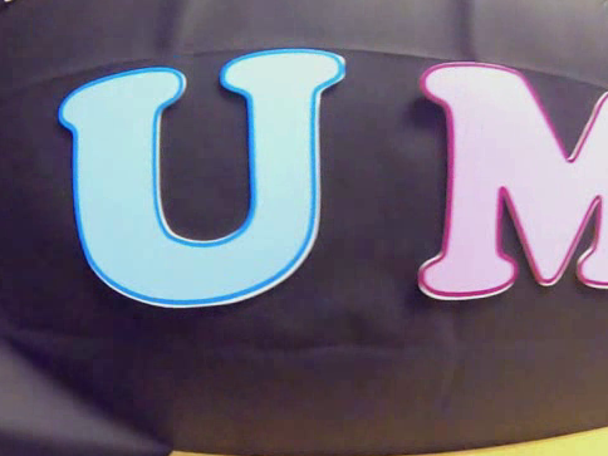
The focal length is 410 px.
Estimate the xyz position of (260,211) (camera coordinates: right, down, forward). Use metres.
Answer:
(-0.045, -0.020, 0.415)

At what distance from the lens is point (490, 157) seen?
39.4 centimetres

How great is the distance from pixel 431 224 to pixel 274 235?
166 millimetres

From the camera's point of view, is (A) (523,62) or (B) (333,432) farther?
(B) (333,432)

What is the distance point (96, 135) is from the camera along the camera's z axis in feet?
1.359

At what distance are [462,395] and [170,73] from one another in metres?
0.574

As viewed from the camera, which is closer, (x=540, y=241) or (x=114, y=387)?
(x=540, y=241)

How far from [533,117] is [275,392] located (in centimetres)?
49.1

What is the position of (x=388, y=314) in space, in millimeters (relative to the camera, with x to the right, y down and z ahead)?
(94, 111, 436)

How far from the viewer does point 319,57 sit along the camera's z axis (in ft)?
1.309

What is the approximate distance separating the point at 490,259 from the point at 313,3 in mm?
393

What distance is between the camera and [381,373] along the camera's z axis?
0.454 metres

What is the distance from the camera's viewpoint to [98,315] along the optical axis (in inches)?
18.38

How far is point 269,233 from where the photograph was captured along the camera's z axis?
417 millimetres

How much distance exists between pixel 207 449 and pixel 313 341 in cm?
29.9

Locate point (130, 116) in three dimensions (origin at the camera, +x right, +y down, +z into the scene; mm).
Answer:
(-202, -147, 411)

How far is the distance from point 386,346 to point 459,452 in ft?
0.902

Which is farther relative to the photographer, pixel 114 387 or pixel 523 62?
pixel 114 387

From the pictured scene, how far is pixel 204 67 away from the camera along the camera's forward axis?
408 millimetres

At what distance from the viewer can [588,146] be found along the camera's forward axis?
0.377 meters

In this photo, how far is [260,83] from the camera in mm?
405
